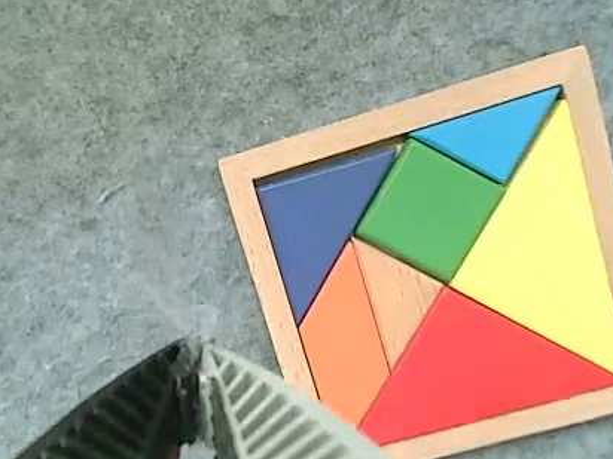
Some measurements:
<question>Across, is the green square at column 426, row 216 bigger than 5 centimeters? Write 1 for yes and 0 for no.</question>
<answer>0</answer>
